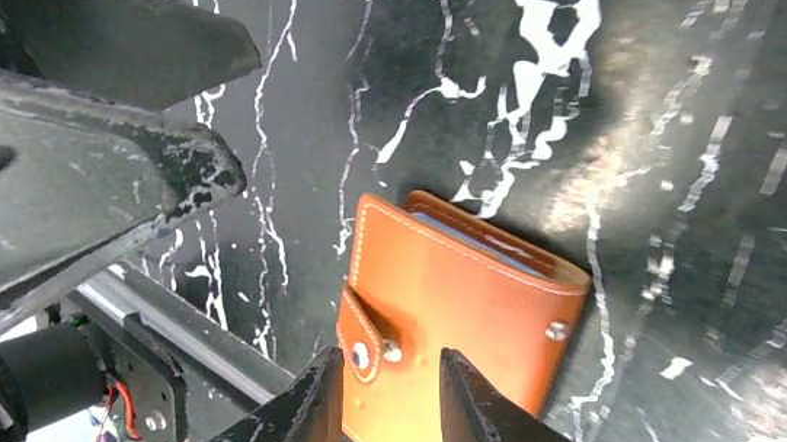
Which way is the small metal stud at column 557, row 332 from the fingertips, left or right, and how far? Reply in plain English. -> To be in line with the small metal stud at column 557, row 332, the fingertips should slide 4.8 cm to the right.
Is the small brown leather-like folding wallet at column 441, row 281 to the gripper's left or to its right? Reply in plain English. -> Aligning the TCP with the small brown leather-like folding wallet at column 441, row 281 requires a shift to the right.
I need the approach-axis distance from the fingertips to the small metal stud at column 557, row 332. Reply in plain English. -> Ignoring sideways offset, the small metal stud at column 557, row 332 is ahead of the fingertips along the tool axis by 1.7 cm.
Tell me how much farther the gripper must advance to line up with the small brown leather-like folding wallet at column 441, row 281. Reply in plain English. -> The approach depth from the fingertips to the small brown leather-like folding wallet at column 441, row 281 is about 4.0 cm.
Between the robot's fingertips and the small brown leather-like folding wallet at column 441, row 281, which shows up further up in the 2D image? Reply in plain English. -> In the 2D image, the small brown leather-like folding wallet at column 441, row 281 appears further up.
